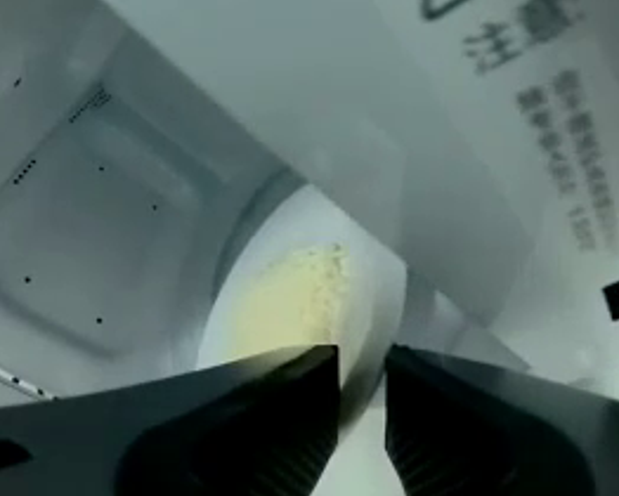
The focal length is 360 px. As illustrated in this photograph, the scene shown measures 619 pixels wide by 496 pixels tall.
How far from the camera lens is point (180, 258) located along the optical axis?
369 millimetres

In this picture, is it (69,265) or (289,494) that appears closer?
(289,494)

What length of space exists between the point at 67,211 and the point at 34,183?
38 millimetres

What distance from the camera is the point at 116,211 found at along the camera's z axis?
1.105ft

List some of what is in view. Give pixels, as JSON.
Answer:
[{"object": "plate", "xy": [284, 284]}, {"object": "warning label", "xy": [523, 22]}]

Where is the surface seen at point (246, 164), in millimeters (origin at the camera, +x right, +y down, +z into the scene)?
(-69, -88, 379)

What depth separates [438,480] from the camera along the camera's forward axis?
8.2cm

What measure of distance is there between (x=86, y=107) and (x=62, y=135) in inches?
1.55

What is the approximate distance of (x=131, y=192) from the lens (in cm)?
35.3

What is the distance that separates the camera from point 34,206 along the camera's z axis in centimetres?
26.8

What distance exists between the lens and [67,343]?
26.6cm

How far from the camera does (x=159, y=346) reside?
1.036 feet

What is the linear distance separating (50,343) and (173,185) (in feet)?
0.658

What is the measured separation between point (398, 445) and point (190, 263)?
297 mm

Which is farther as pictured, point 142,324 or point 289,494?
point 142,324

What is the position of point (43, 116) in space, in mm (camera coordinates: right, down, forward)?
(-222, -97, 253)

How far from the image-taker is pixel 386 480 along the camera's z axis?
0.175m
